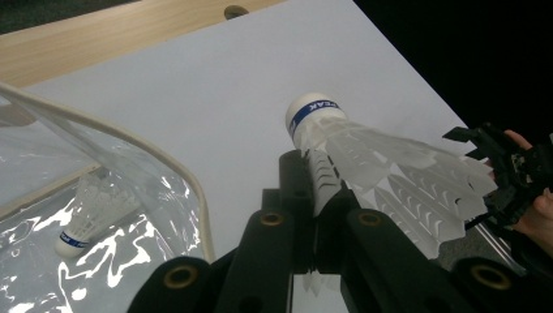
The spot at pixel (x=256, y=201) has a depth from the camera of 0.372 m.
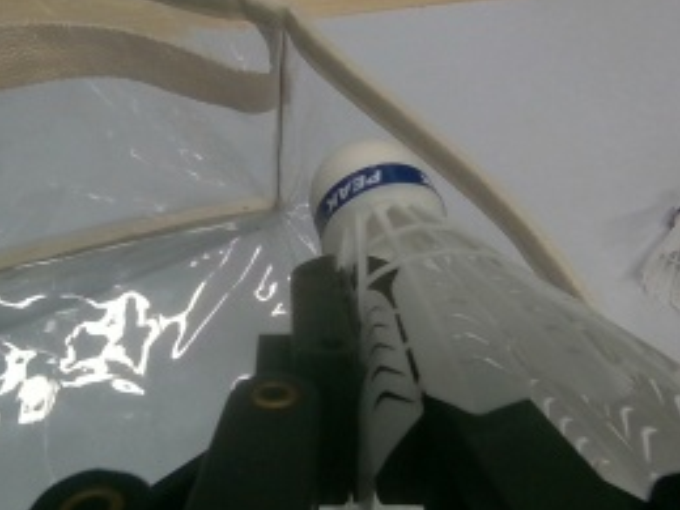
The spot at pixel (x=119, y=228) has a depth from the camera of 0.328 m.
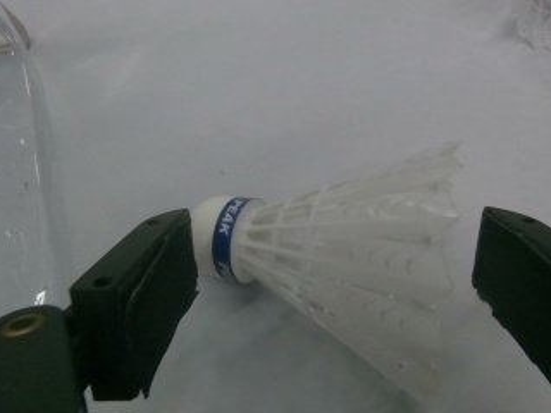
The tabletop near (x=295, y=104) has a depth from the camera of 0.171 m.
